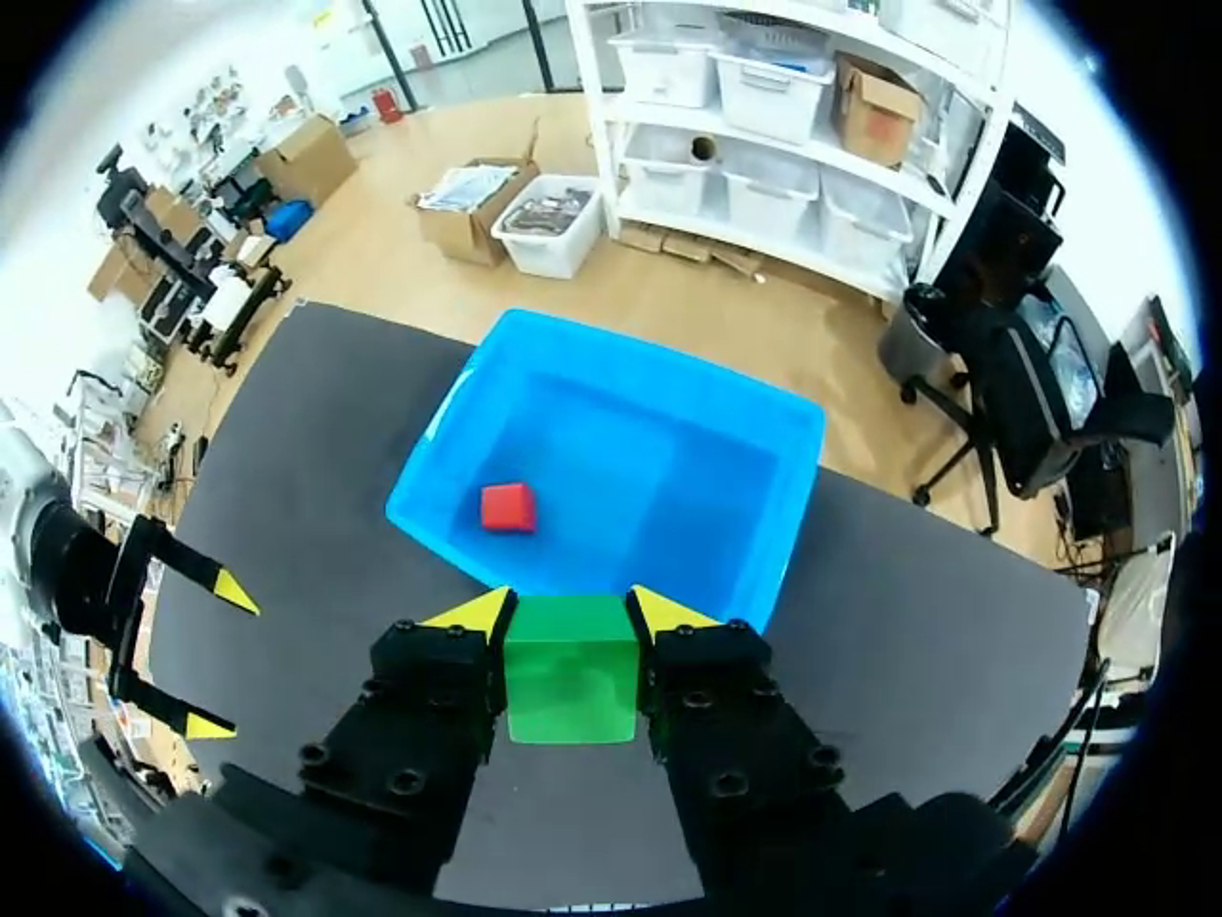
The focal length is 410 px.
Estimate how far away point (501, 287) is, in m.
1.380
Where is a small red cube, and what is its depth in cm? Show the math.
Location: (506, 505)
Opposite edges: (482, 509), (533, 509)
Apparent size = 533 - 482 = 51 px
True size ≈ 3.4 cm
Depth = focal length * true size / apparent size = 410 * 3.4 / 51 = 27.3 cm
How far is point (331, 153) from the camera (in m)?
1.889
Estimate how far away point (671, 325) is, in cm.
121.2
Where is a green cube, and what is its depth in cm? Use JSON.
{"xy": [569, 694], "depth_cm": 8.7}
